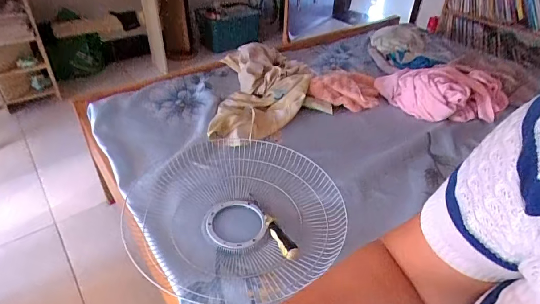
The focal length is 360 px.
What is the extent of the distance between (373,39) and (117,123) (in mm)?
1010

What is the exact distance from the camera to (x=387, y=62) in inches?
53.63

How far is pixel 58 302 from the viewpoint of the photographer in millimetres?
974

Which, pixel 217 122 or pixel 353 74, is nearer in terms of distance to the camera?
pixel 217 122

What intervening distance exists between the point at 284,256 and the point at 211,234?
0.503ft

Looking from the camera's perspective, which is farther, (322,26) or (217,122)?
(322,26)

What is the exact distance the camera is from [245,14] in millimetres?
2336

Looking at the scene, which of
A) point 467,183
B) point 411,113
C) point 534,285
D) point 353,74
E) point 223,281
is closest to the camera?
point 534,285

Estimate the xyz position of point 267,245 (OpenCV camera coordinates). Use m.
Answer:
(-0.004, 0.183, 0.698)

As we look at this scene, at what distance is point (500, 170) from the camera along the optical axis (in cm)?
25.4

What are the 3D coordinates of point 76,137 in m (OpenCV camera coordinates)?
(-0.837, -0.065, 1.544)

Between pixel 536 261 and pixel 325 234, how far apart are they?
0.49 metres

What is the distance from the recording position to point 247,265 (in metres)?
0.67

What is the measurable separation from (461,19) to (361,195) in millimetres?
1497

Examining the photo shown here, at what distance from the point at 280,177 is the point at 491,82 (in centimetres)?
76.9

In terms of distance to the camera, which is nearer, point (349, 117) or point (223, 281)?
point (223, 281)

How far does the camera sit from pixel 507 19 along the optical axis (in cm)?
174.0

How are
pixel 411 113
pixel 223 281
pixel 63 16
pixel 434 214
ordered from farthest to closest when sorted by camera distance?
pixel 63 16
pixel 411 113
pixel 223 281
pixel 434 214

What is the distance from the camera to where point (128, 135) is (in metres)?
0.99

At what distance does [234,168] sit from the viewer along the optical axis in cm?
84.1

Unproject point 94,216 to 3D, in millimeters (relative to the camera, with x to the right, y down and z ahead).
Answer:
(-546, 202, 1111)

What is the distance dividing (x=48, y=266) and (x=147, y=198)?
20.89 inches

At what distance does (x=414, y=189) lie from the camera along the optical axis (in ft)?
2.75
